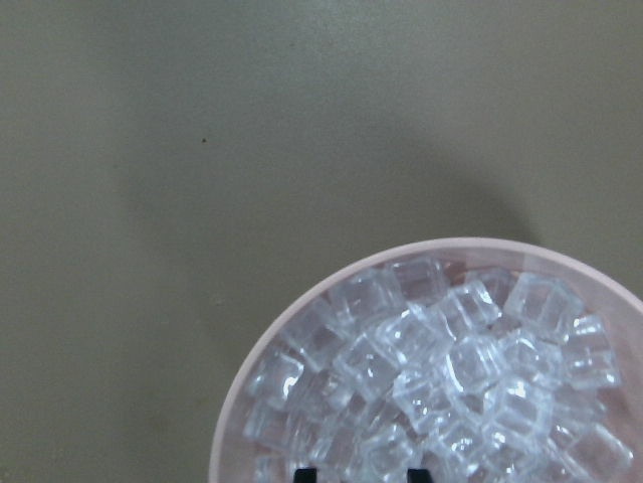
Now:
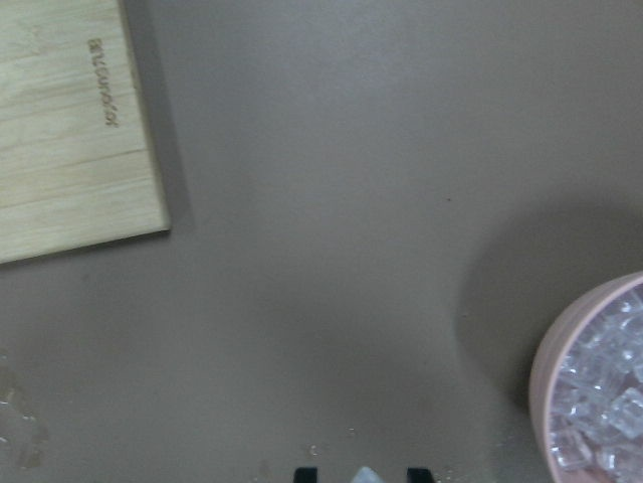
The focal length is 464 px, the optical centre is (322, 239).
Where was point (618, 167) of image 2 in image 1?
[440, 109]
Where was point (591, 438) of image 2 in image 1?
out of view
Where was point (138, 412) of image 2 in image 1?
out of view
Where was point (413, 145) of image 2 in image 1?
[154, 59]
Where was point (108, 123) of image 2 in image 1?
out of view
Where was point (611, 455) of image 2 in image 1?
out of view
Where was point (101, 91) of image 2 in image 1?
out of view
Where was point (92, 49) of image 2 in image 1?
out of view
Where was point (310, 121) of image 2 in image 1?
[12, 16]
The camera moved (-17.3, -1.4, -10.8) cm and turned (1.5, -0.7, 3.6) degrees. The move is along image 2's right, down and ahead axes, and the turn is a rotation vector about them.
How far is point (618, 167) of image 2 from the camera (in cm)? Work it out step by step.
In image 1: (440, 109)
Lens distortion: small
Corrected for the turn = (440, 109) rotated by (-1.5, 0.7, -3.6) degrees = (437, 114)
Parallax in x = 437 − 618 = -181 px
Pixels from centre = 437 − 322 = 115 px
Depth = (focal length × move right − pixels from centre × move ahead) / parallax = (464 × (-17.3) − 115 × (-10.8)) / (-181) = (-8027.2 − (-1242)) / (-181) = -6785.2 / (-181) = 37.5 cm
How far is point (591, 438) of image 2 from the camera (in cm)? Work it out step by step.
In image 1: out of view, so can't triangulate
Depth ≈ 32.8 cm
